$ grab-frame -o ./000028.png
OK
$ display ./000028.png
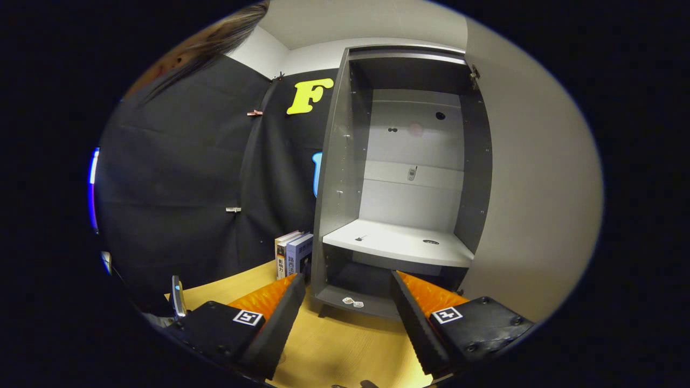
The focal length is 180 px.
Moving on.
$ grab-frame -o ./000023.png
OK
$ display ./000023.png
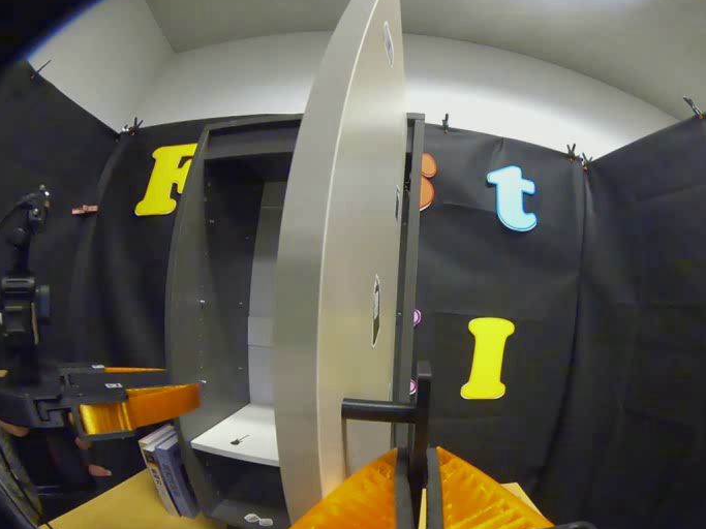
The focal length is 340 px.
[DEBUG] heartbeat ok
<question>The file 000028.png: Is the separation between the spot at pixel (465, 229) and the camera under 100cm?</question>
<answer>yep</answer>
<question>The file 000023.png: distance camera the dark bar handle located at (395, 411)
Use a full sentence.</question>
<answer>The dark bar handle located at (395, 411) sits 11.4cm from the camera.</answer>
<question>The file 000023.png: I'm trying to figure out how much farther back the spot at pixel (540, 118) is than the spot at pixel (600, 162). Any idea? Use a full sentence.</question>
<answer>Compared with the spot at pixel (600, 162), the spot at pixel (540, 118) is farther from the lens by 16.0cm.</answer>
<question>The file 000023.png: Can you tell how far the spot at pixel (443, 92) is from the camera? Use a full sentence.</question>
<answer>Measured from the camera, the spot at pixel (443, 92) is 113.2cm away.</answer>
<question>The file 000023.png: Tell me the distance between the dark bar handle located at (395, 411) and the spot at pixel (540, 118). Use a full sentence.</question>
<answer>The dark bar handle located at (395, 411) and the spot at pixel (540, 118) are 145.0cm apart.</answer>
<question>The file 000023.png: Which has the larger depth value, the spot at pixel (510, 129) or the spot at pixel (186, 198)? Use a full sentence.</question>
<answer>Of the spot at pixel (510, 129) and the spot at pixel (186, 198), the one with the larger depth is the spot at pixel (510, 129).</answer>
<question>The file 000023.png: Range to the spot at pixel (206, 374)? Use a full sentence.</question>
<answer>The spot at pixel (206, 374) has a depth from the camera of 55.2cm.</answer>
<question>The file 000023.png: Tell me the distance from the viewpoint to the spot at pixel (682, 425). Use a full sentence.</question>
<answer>From where the picture was taken, the spot at pixel (682, 425) is about 42.9cm away.</answer>
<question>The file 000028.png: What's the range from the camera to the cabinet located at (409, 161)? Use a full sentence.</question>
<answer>The distance from the camera to the cabinet located at (409, 161) is 56.3cm.</answer>
